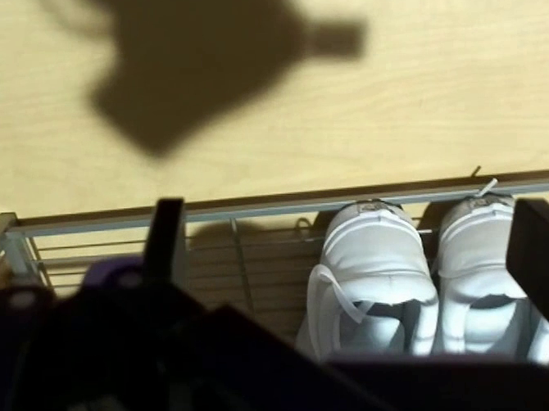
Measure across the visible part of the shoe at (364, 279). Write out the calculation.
Real span ≈ 8.7 cm
Opposite edges: (308, 282), (429, 276)
Span in the image = √((429 - 308)² + (282 - 276)²) = 121 px
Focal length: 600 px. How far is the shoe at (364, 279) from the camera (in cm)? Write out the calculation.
Distance from the camera = focal length · real span / span in the image = 600 · 8.7 / 121 = 43.1 cm
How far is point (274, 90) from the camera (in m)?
0.47
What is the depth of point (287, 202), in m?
0.51
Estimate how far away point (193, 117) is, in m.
0.48
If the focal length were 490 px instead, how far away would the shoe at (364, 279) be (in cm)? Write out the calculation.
Distance from the camera = focal length · real span / span in the image = 490 · 8.7 / 121 = 35.2 cm
